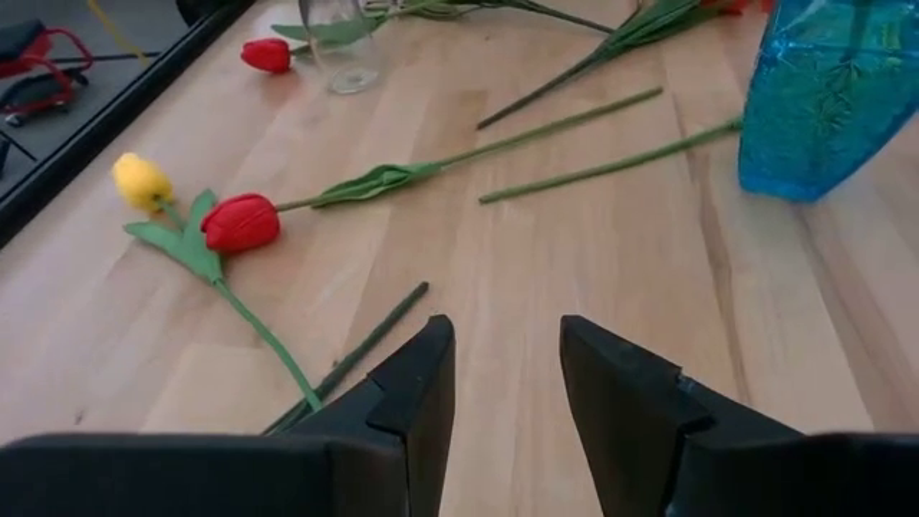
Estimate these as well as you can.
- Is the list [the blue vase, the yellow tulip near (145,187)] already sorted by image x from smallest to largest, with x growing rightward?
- No
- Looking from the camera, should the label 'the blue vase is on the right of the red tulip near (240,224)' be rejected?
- No
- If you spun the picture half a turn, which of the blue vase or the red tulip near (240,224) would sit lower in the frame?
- The blue vase
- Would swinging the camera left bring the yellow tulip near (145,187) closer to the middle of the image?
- Yes
